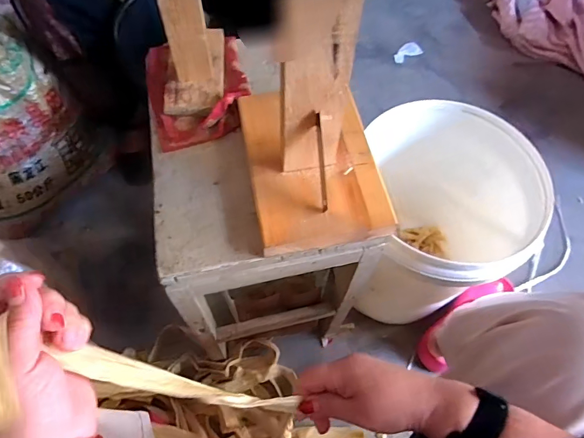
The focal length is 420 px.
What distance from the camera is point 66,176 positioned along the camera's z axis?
2.876 feet

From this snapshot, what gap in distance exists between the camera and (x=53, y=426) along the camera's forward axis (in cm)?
24.1

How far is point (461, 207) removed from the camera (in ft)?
2.655

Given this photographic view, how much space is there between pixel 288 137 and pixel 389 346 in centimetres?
62.2

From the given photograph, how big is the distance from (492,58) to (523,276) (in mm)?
718

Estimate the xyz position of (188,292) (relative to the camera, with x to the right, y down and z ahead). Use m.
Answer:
(-0.116, 0.082, 0.461)

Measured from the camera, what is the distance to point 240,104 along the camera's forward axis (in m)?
0.513

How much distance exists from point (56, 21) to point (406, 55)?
3.109 ft

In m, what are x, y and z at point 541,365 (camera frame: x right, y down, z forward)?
(0.245, 0.144, 0.410)

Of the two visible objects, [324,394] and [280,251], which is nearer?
[324,394]

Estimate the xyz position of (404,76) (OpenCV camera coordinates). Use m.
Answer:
(0.326, -0.410, 1.240)

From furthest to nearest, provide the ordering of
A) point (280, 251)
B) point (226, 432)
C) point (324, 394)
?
point (226, 432) > point (280, 251) > point (324, 394)

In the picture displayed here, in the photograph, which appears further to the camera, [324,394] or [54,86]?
[54,86]

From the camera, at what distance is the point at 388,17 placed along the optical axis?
4.544ft

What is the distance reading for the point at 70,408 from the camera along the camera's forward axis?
0.254 meters

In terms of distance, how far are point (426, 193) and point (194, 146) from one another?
1.757ft

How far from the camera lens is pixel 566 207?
1027mm

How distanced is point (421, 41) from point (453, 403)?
120.7 cm

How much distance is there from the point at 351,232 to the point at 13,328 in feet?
0.986

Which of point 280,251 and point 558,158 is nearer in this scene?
point 280,251

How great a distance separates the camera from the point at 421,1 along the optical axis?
1404 mm

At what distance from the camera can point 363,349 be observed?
871 mm

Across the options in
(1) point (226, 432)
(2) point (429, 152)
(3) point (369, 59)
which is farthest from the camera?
(3) point (369, 59)
